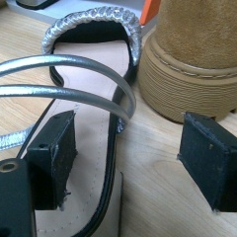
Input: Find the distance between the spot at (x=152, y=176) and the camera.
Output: around 15.0 cm
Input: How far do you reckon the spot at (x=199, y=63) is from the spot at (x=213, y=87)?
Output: around 1.8 cm
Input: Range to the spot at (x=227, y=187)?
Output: around 7.2 cm
